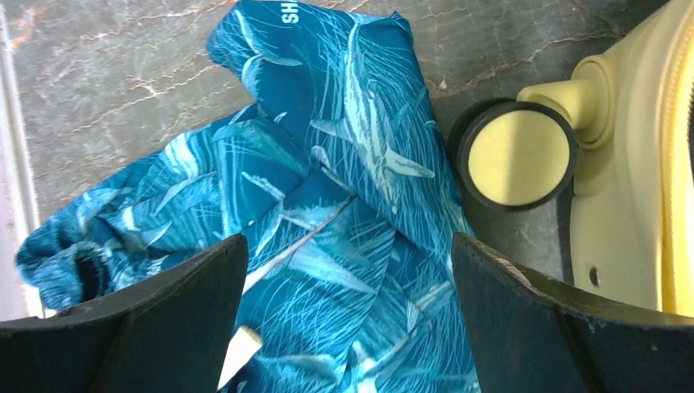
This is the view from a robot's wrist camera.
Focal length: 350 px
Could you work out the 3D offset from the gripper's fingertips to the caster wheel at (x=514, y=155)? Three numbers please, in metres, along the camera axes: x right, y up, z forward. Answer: (0.079, 0.039, 0.018)
